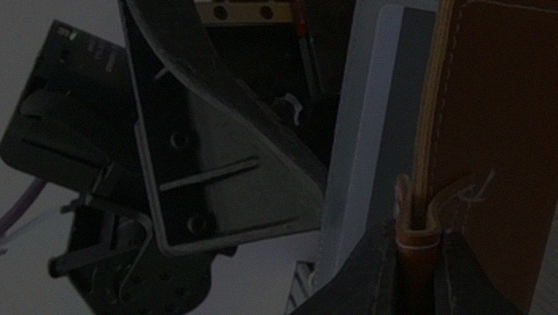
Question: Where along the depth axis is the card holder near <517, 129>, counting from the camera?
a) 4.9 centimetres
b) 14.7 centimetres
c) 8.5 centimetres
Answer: b

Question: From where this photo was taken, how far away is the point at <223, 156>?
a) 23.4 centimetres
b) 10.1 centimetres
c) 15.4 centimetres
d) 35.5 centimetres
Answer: a

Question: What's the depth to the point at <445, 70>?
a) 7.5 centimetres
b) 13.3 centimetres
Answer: b

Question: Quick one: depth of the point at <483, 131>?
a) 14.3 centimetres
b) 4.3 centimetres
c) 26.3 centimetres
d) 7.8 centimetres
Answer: a

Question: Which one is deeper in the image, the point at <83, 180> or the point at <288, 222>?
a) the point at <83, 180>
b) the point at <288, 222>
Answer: a

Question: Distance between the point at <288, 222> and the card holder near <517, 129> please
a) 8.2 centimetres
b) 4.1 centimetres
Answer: a

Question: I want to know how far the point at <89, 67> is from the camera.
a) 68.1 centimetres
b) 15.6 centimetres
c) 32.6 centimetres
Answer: c

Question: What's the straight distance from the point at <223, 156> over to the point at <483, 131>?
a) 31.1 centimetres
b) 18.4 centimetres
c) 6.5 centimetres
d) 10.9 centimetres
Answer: d

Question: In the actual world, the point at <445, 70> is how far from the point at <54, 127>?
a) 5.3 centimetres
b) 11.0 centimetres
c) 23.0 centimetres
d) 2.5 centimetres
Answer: c

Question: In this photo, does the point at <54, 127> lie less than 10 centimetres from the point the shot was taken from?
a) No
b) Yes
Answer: a

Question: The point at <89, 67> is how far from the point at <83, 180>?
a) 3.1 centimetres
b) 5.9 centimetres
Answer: b

